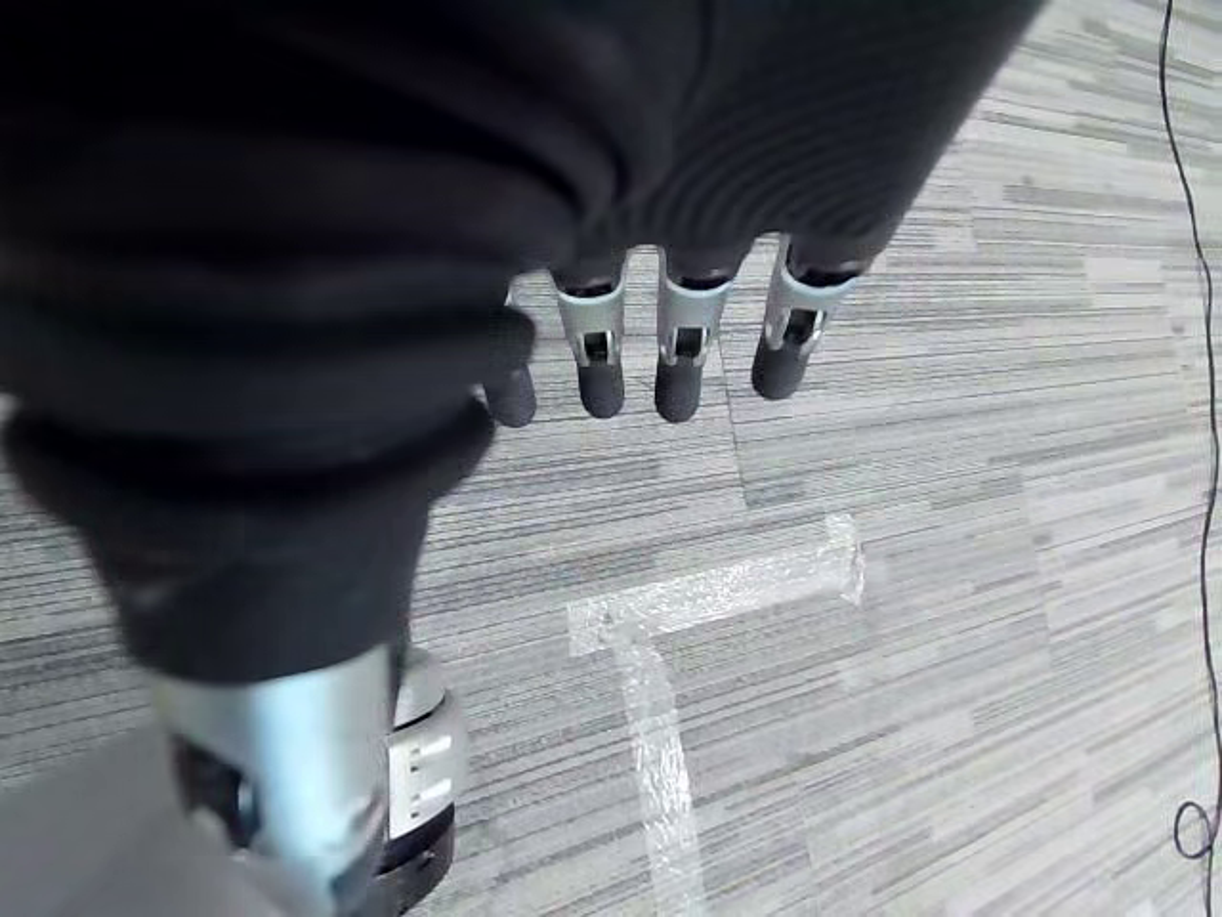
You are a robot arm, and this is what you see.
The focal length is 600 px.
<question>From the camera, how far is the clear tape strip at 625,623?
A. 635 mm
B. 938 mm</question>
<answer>A.</answer>
